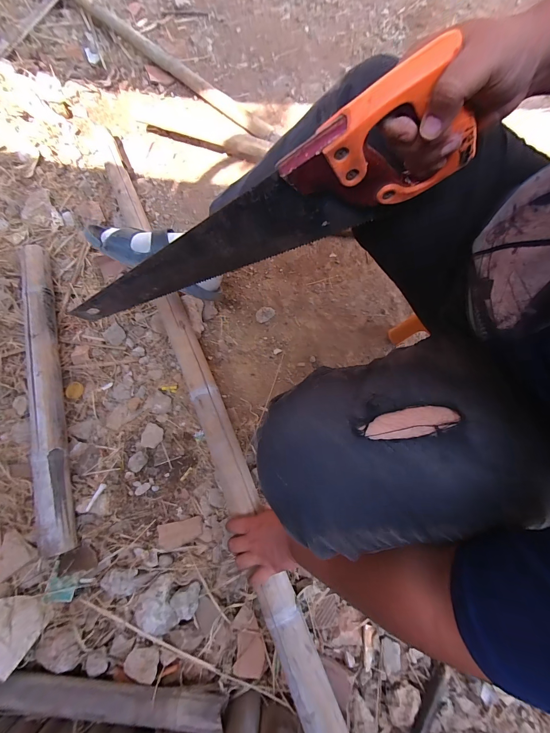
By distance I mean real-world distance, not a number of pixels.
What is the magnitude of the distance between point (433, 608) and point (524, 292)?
0.271 m

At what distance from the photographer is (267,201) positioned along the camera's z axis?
1.000 feet

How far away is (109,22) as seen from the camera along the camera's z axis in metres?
1.076

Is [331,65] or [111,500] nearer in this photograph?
[111,500]

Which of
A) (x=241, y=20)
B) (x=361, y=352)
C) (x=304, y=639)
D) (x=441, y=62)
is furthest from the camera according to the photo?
(x=241, y=20)

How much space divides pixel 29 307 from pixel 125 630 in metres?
0.719

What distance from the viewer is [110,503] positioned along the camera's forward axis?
0.644 metres

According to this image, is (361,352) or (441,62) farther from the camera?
(361,352)

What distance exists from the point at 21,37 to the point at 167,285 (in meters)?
1.452

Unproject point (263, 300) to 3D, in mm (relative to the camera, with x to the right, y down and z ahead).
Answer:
(-30, -175, 786)

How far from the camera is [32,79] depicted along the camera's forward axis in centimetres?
101.9

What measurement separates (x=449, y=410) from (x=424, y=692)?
1.999 feet

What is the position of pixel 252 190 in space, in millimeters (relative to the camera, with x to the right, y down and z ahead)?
(-22, -171, 289)

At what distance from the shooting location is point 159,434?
2.250 feet

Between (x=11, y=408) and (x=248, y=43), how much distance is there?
1.422 meters

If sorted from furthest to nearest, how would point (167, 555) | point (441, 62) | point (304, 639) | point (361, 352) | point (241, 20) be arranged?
1. point (241, 20)
2. point (361, 352)
3. point (167, 555)
4. point (304, 639)
5. point (441, 62)

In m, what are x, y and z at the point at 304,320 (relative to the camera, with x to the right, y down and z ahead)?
(0.074, -0.119, 0.760)

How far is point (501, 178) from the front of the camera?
391 millimetres

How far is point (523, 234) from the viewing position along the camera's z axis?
24.6 centimetres

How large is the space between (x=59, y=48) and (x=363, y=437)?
1741 mm

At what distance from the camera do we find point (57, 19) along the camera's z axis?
1.150 m

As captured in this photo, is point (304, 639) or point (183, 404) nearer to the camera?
point (304, 639)

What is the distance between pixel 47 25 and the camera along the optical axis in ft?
3.715
